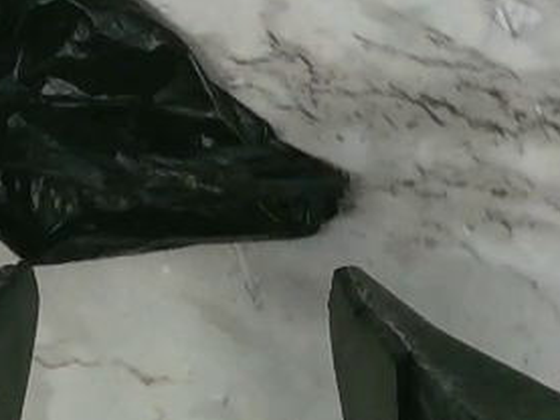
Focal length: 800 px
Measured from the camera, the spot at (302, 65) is 0.18 meters away.
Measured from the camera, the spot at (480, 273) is 0.18 meters away.
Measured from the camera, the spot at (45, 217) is 0.19 meters away.
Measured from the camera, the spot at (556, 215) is 0.18 meters away.
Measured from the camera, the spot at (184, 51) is 0.19 meters away.
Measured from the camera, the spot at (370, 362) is 0.11 meters away.
